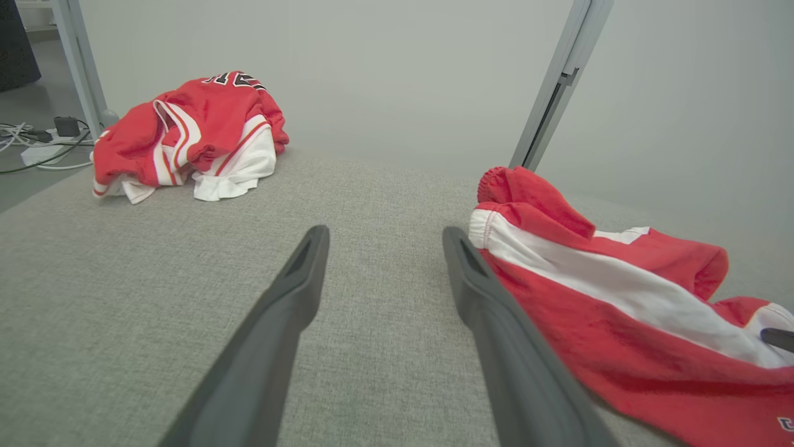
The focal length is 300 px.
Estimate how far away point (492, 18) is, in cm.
54.8
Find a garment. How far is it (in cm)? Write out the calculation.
Position in the image: (205, 131)
Edge pixels: (94, 164), (283, 123)
Apparent span = √((283 − 94)² + (164 − 123)²) = 193 px
Actual span ≈ 18.2 cm
Depth = focal length × actual span ÷ apparent span = 300 × 18.2 ÷ 193 = 28.3 cm
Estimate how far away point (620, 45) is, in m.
0.553
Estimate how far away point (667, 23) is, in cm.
52.6
